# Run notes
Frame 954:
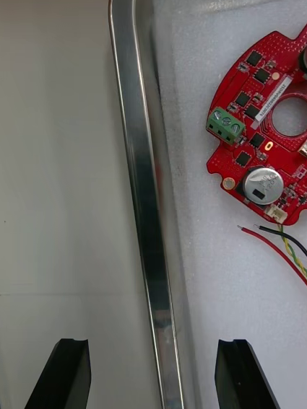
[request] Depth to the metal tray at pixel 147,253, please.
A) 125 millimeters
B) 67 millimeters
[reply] A)
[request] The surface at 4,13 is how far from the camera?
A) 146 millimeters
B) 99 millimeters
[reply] A)
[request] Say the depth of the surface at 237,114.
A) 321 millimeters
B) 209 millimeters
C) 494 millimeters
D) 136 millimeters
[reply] D)
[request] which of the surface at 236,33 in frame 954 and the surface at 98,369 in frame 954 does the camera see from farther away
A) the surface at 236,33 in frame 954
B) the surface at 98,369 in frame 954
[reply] B)
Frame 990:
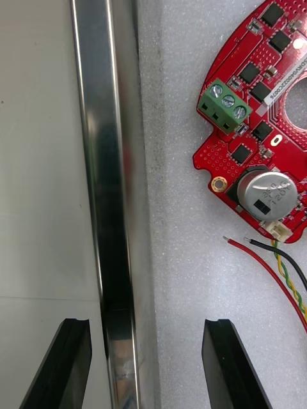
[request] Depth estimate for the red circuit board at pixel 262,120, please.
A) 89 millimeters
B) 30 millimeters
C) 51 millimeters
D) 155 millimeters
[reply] A)
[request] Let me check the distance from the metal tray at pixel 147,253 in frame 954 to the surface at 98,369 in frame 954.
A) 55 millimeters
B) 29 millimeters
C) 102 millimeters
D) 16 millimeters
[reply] C)
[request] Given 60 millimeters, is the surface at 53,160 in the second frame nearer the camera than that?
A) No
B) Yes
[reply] A)
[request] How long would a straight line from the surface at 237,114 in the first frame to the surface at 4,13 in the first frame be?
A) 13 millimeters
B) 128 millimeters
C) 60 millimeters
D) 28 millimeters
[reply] B)
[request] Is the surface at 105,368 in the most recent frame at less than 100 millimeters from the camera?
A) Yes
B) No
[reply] B)
